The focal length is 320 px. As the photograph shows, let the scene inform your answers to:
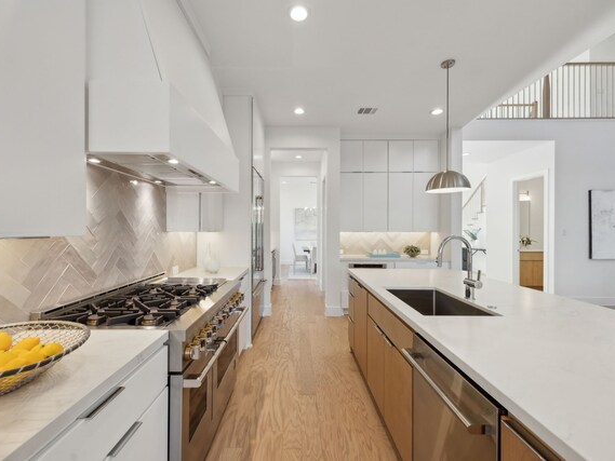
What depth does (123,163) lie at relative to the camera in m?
1.74

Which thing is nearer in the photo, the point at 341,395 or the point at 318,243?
the point at 341,395

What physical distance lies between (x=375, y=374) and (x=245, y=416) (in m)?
0.98

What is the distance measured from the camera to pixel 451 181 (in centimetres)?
308

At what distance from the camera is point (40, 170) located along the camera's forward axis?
1.06 metres

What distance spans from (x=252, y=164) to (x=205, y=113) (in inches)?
64.4

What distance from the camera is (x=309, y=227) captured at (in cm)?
1148

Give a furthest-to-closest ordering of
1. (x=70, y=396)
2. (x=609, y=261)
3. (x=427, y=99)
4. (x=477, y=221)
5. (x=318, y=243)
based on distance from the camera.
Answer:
(x=477, y=221), (x=318, y=243), (x=609, y=261), (x=427, y=99), (x=70, y=396)

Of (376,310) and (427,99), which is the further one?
(427,99)

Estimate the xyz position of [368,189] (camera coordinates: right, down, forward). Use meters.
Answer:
(1.04, -0.71, 5.62)

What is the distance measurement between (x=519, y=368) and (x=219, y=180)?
81.3 inches

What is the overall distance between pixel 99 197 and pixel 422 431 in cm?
211

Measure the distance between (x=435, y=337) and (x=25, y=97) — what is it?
1.65 m

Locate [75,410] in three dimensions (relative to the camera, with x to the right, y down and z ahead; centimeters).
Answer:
(-59, 45, 80)

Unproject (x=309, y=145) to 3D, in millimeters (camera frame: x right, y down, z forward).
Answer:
(26, -1367, 5171)

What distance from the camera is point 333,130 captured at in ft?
17.0

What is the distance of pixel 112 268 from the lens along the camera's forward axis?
2.04 metres

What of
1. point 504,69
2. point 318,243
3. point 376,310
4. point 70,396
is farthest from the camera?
point 318,243

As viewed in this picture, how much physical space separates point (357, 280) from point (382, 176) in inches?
119

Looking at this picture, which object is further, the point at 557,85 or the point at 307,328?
the point at 557,85

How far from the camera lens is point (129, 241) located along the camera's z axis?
2.23 m

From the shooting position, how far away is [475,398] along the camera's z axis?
1011 millimetres

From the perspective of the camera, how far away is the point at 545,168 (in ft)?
19.5
